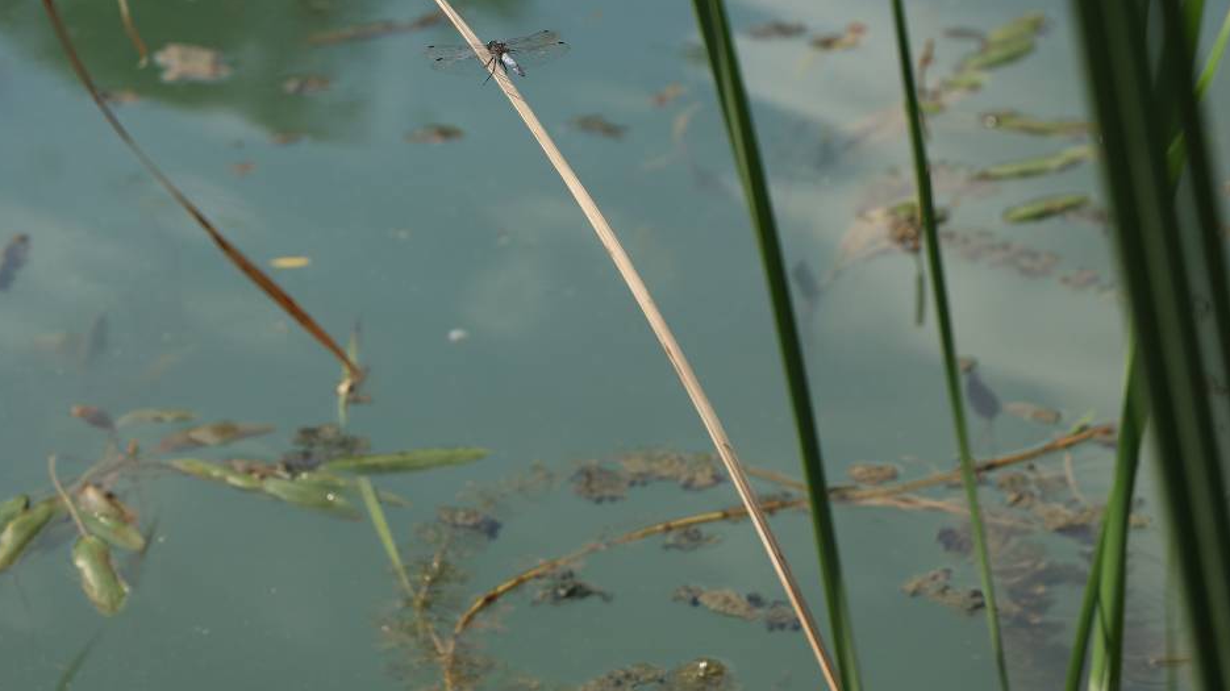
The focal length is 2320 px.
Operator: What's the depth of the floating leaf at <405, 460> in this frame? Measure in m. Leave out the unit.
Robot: 1.41
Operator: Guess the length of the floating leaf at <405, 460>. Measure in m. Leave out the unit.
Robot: 0.10
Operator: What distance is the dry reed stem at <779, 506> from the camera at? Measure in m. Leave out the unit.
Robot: 1.36
